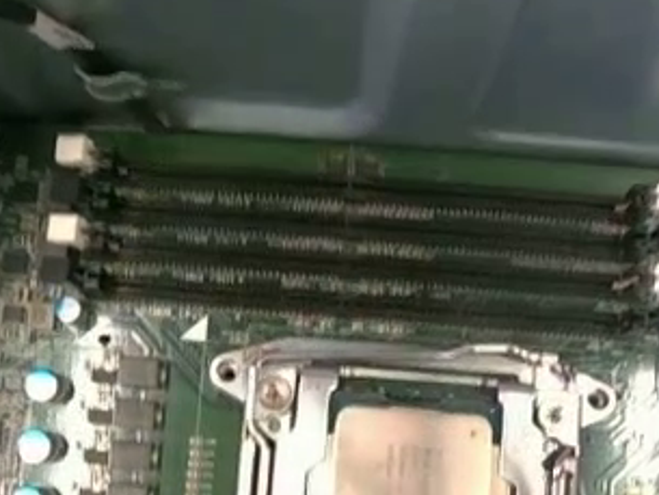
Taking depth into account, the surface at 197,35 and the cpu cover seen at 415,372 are 94 mm apart.
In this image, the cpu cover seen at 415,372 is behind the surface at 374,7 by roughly 37 mm.
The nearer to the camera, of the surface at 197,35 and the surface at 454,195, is the surface at 197,35.
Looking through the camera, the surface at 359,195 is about 226 mm away.
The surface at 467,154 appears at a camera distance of 230 mm.
